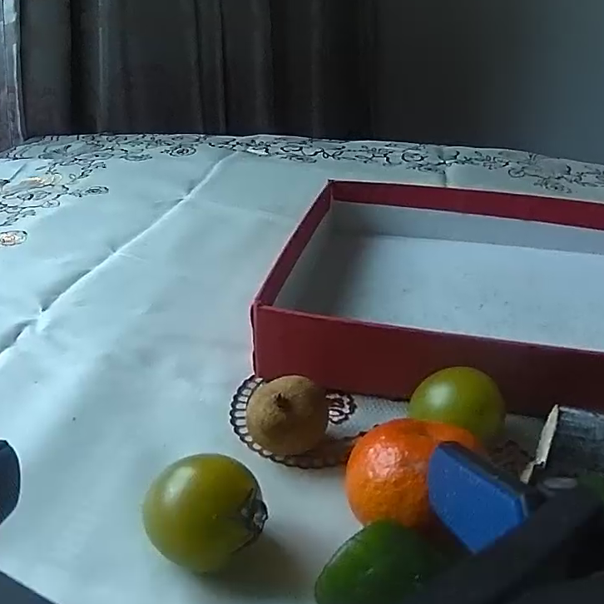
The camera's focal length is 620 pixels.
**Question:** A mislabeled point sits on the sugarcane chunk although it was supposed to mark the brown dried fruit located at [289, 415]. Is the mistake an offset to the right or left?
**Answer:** Right.

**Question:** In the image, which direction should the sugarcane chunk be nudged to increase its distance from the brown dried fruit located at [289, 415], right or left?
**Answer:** Right.

